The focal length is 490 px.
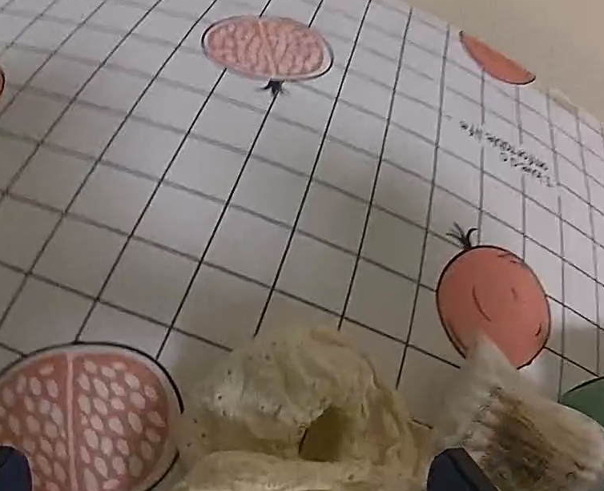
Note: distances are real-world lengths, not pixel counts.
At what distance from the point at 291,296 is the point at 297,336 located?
0.036 meters

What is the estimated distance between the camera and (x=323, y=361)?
0.150 metres

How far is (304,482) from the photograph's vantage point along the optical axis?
120 millimetres

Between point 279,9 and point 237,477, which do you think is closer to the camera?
point 237,477

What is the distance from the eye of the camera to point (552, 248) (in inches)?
9.81

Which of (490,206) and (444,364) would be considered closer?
(444,364)

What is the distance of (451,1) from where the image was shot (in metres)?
0.347

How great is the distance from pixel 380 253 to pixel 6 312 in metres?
0.153

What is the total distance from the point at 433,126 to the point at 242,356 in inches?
7.08

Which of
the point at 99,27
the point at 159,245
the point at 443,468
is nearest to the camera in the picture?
the point at 443,468

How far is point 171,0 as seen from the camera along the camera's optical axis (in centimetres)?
26.3

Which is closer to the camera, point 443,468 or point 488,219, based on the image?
point 443,468

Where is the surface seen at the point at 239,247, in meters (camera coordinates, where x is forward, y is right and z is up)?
(0.193, -0.025, -0.001)

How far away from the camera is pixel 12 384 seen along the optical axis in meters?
0.143

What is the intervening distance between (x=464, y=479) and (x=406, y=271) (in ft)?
0.405

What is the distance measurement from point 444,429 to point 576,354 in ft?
0.389

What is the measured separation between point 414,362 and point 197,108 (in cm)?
14.9

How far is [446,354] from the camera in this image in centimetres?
19.7

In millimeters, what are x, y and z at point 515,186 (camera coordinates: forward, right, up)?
(263, 122, 36)

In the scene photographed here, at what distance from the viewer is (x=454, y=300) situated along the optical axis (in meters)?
0.211

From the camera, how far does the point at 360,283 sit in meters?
0.201

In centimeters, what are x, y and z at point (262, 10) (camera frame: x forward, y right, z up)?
(27.7, -1.9, 14.4)

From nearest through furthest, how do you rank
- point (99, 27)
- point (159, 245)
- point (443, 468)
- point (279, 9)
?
point (443, 468) < point (159, 245) < point (99, 27) < point (279, 9)
